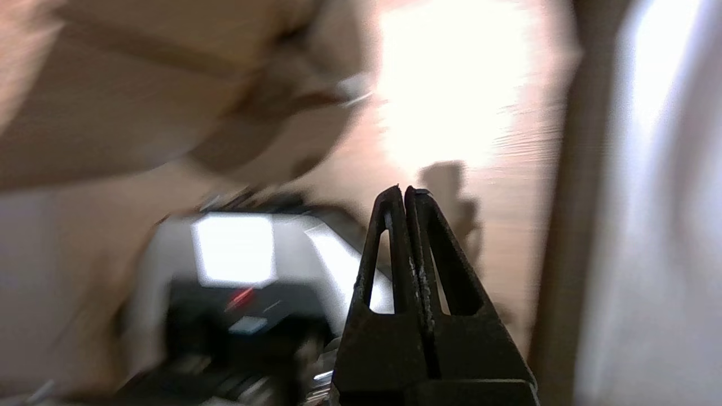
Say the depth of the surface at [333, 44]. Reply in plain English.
The camera is separated from the surface at [333, 44] by 66.2 centimetres.
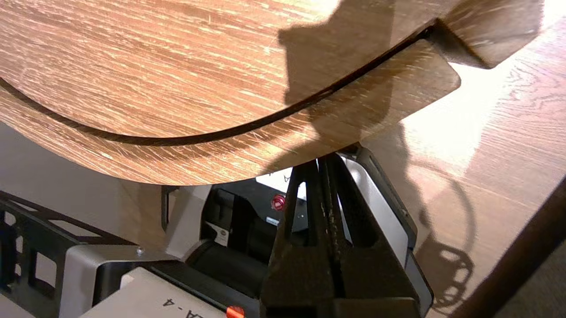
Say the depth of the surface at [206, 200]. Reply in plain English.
The camera is separated from the surface at [206, 200] by 59.2 centimetres.
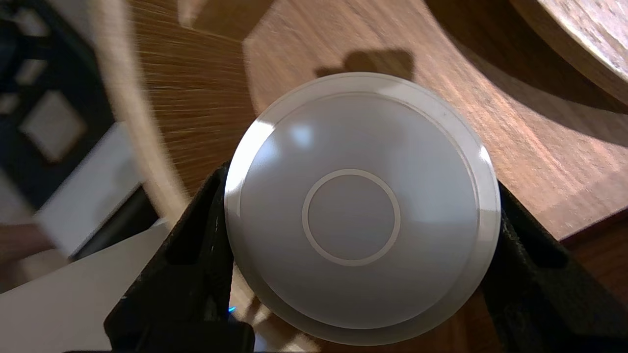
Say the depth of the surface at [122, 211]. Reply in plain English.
The camera is separated from the surface at [122, 211] by 28.8 centimetres.
